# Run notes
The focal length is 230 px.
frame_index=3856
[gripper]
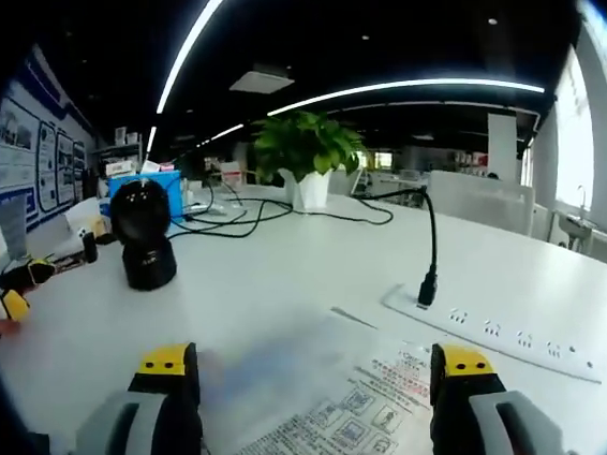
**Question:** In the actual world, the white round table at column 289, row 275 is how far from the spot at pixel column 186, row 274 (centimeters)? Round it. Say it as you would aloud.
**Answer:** fifteen centimetres

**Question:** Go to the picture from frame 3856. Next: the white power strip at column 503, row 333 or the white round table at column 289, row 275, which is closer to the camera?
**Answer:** the white power strip

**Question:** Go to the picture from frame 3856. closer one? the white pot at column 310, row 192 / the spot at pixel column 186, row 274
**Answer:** the spot at pixel column 186, row 274

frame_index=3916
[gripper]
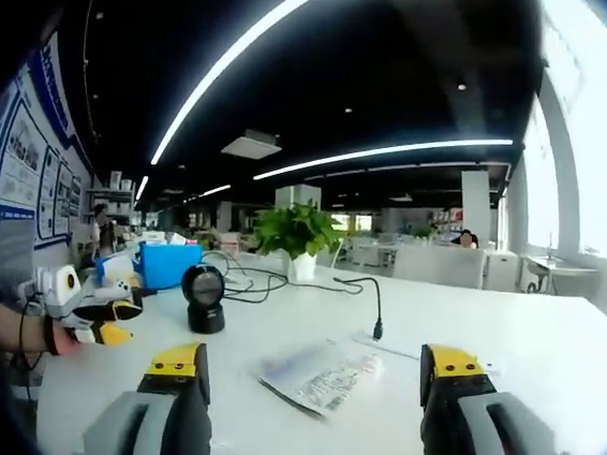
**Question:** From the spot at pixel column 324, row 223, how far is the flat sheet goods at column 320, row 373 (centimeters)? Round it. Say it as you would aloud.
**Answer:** sixty-four centimetres

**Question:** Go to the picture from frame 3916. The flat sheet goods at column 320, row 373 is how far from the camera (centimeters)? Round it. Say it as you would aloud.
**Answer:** twenty-seven centimetres

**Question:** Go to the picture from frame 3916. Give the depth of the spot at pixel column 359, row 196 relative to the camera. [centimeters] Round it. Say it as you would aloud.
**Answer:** five hundred twenty-nine centimetres

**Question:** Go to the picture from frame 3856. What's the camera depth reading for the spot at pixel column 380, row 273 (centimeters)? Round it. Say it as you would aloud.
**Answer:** twenty-nine centimetres

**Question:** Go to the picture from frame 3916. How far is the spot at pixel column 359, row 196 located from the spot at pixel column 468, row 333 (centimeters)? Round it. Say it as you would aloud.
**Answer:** five hundred thirteen centimetres

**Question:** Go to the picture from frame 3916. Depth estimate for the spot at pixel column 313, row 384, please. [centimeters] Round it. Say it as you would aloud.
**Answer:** twenty-four centimetres

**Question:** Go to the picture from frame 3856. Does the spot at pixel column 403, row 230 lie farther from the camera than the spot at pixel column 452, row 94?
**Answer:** no

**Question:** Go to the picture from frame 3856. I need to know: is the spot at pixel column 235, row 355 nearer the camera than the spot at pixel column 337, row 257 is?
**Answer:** yes

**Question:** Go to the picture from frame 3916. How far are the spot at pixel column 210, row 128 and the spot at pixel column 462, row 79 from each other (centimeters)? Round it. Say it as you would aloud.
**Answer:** three hundred ninety-six centimetres

